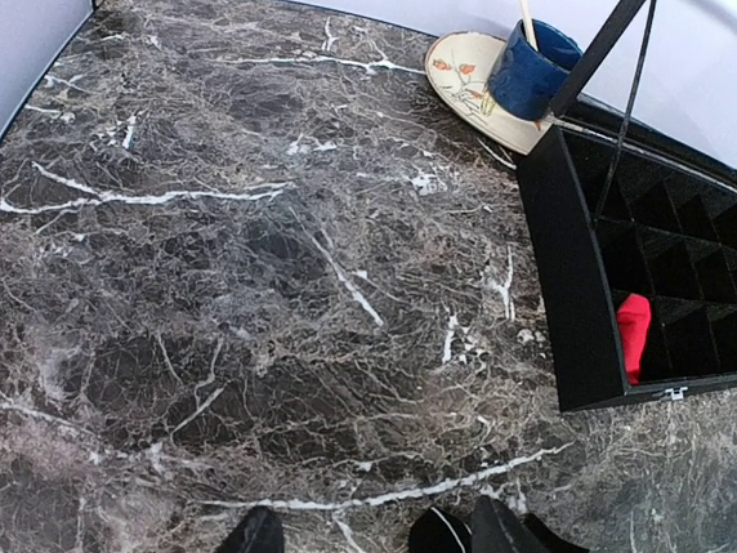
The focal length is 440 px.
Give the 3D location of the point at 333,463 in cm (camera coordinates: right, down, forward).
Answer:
(-2.3, 12.2, 27.1)

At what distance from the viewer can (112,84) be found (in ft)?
1.156

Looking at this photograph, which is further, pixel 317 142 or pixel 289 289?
pixel 317 142

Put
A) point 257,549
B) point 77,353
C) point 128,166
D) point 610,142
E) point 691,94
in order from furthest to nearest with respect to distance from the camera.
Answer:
point 691,94 > point 610,142 > point 128,166 > point 77,353 > point 257,549

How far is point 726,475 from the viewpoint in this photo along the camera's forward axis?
0.346m

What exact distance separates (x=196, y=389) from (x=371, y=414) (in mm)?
119

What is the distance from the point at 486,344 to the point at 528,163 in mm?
187

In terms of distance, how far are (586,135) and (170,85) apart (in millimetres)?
394

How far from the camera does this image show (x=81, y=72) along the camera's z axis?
1.149 ft

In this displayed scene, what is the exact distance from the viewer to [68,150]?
31.4 centimetres

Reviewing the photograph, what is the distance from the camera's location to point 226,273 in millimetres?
307

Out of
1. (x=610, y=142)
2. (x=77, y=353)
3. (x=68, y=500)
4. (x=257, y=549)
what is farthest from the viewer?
(x=610, y=142)

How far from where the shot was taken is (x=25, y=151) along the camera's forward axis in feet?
0.990

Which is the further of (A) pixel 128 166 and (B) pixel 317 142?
(B) pixel 317 142

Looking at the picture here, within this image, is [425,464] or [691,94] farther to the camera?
[691,94]

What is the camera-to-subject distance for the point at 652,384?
27.0 centimetres

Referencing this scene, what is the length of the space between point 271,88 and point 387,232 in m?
0.185

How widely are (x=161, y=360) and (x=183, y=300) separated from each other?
45 mm

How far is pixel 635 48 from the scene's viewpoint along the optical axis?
1.547ft

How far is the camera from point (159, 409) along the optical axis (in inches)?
10.10

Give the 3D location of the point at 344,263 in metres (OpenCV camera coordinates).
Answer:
(-0.018, -0.010, 0.334)

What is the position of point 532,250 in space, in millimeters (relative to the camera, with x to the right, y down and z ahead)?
(151, -24, 388)

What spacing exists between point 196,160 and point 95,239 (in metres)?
0.105
